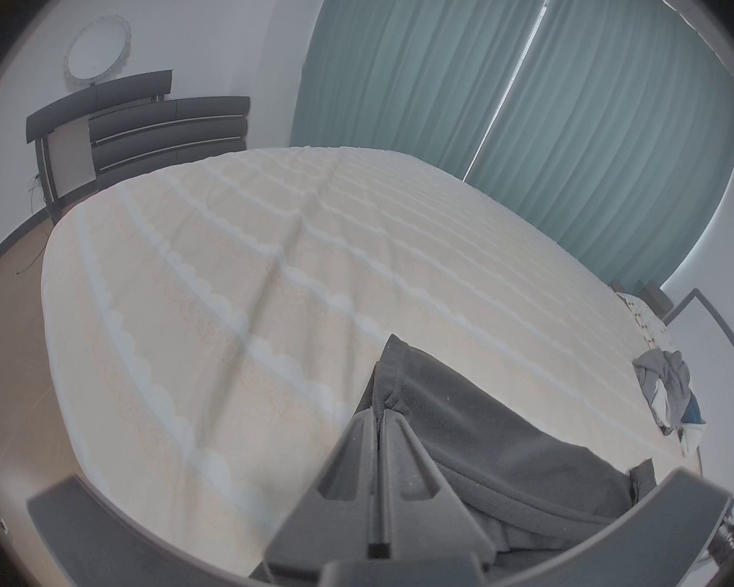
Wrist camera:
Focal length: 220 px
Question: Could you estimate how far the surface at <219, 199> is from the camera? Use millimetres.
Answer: 266 millimeters

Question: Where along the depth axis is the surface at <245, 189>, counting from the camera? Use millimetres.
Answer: 303 millimeters

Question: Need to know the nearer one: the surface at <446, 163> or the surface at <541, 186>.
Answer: the surface at <541, 186>

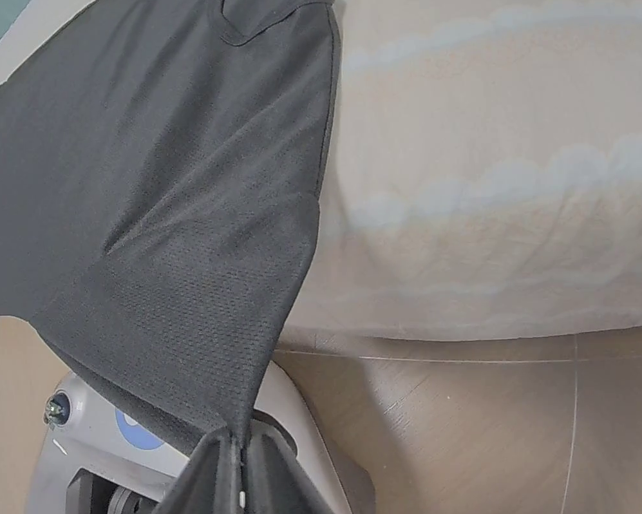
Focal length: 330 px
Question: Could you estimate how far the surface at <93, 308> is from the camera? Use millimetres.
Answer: 137 millimeters

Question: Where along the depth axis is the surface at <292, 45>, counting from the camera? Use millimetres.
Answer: 163 millimeters

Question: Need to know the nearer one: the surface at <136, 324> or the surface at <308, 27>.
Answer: the surface at <136, 324>

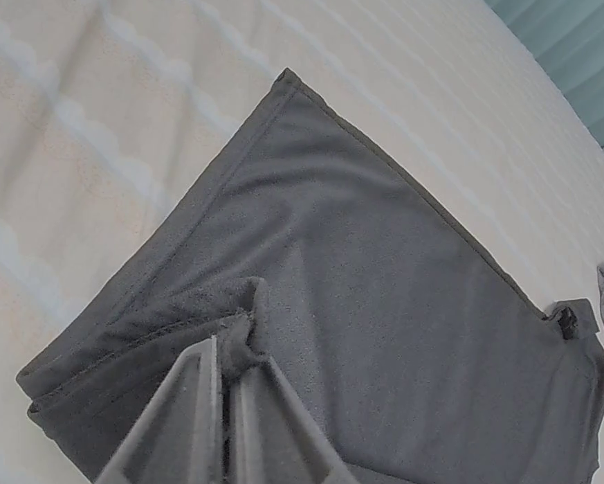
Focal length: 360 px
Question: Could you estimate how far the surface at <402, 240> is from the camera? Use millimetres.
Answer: 283 millimeters

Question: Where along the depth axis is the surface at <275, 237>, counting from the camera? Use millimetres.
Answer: 217 millimeters

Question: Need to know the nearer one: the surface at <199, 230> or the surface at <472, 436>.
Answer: the surface at <199, 230>

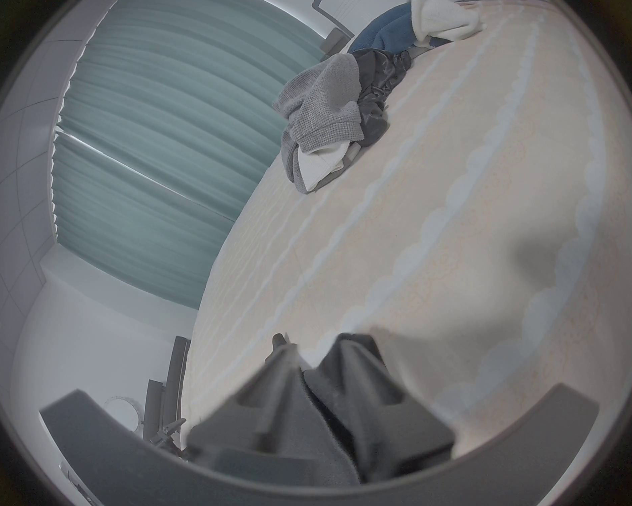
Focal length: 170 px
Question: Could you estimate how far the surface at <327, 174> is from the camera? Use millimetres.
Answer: 225 millimeters

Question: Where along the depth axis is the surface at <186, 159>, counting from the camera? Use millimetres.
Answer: 1110 millimeters

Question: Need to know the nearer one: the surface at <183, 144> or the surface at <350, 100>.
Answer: the surface at <350, 100>

